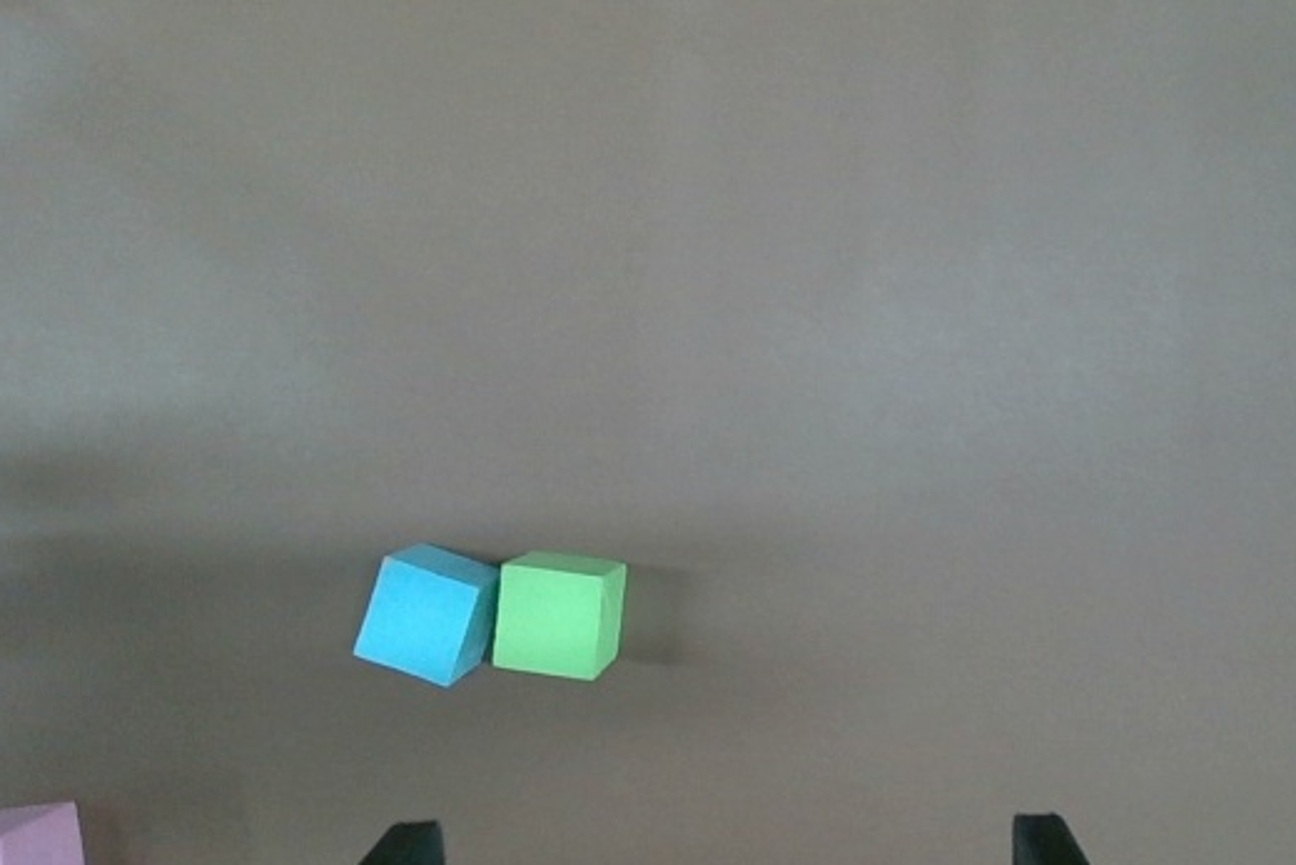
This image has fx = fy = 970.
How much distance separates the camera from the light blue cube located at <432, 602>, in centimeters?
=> About 55.0 centimeters from the camera.
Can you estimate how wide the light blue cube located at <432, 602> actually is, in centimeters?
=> Something like 7.1 centimeters.
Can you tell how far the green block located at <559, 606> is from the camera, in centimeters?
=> It's about 54.7 centimeters away.
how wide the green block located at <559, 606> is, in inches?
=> Approximately 2.7 inches.
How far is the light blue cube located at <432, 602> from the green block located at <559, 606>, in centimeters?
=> approx 7.4 centimeters
